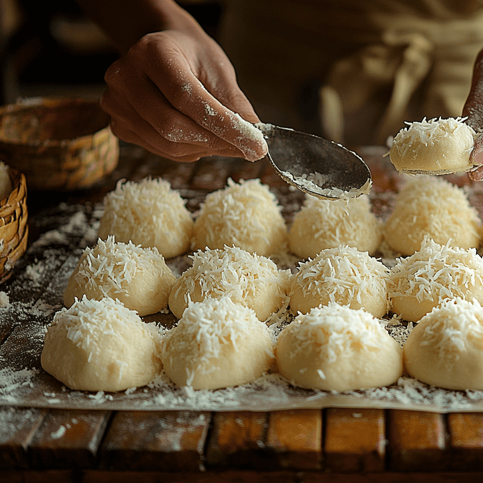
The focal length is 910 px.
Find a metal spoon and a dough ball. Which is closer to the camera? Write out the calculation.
Metal spoon: pixel (315, 163), depth ≈ 58.4 cm
Dough ball: pixel (338, 351), depth ≈ 47.2 cm
Compare the depths: 47.2 < 58.4
Closer to the camera: dough ball
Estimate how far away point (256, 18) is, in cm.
77.2
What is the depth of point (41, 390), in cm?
47.6
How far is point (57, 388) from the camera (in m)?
0.48
